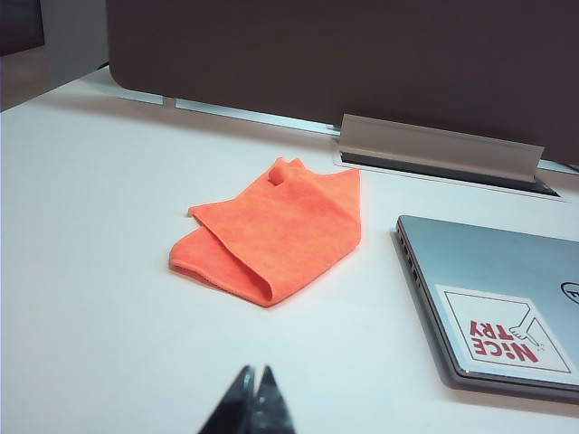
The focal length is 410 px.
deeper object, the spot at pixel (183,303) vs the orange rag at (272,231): orange rag at (272,231)
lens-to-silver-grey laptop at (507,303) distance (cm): 36.3
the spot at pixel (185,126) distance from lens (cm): 68.6
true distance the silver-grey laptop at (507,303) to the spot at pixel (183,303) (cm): 27.7
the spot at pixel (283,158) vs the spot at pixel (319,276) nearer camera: spot at pixel (319,276)
